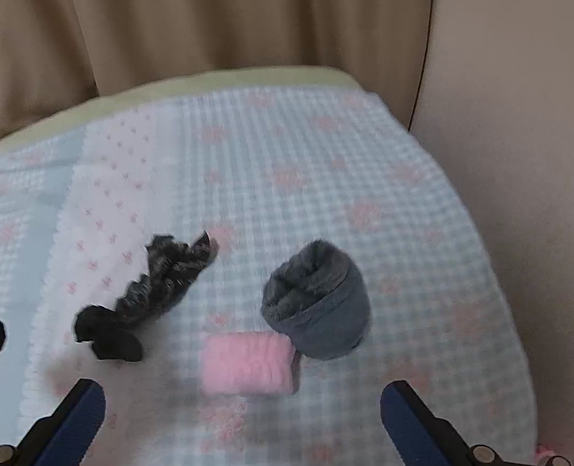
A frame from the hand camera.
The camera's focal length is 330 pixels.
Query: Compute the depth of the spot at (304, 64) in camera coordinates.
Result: Approx. 723 mm.
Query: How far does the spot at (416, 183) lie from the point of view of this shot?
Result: Approx. 405 mm.
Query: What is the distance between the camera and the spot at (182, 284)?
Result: Approx. 303 mm.
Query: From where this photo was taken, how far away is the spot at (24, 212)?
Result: Approx. 390 mm.
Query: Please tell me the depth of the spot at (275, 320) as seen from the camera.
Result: Approx. 247 mm.
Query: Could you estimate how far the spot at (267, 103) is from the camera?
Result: Approx. 522 mm.
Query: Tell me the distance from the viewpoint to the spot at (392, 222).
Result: Approx. 364 mm.
